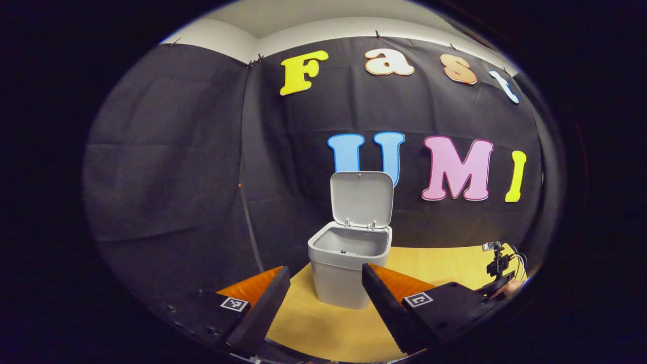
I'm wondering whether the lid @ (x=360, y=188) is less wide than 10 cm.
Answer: no
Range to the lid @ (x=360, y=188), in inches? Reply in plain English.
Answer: The lid @ (x=360, y=188) sits 18.9 in from the camera.
